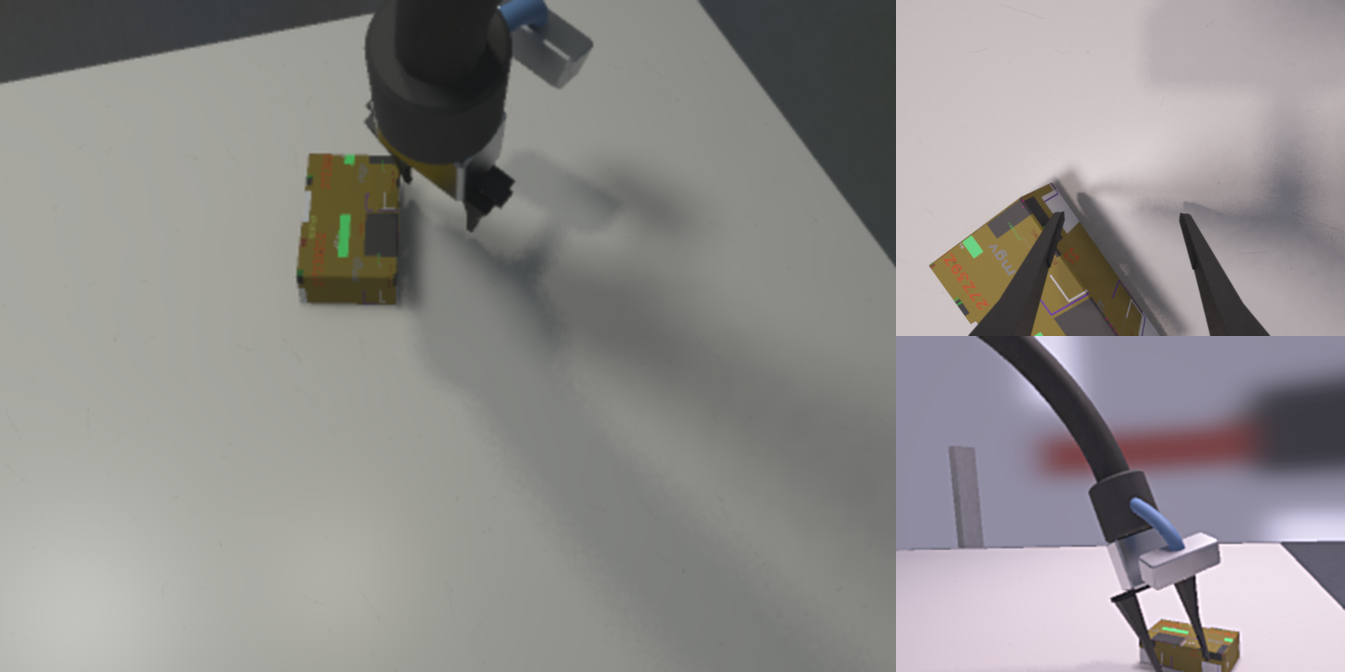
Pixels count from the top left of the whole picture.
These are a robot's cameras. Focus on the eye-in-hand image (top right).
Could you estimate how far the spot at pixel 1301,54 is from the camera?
About 11.6 cm.

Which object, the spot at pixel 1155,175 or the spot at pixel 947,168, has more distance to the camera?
The spot at pixel 947,168.

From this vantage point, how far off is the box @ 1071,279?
About 11.9 cm.

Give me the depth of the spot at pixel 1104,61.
About 13.3 cm.

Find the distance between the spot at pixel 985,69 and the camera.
About 14.6 cm.

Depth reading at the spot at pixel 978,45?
About 14.4 cm.

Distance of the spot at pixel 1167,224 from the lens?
About 13.9 cm.

